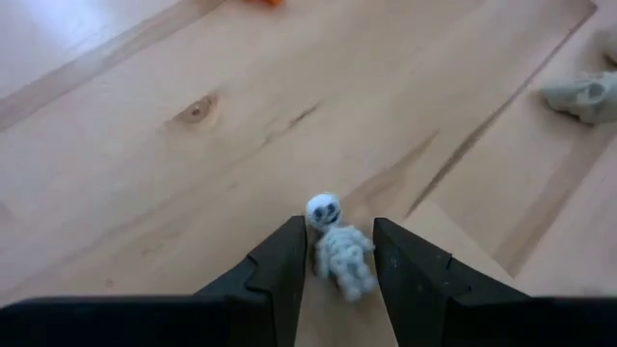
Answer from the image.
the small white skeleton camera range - 4.0in
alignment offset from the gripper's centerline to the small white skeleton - left: 0.0in; down: 0.1in
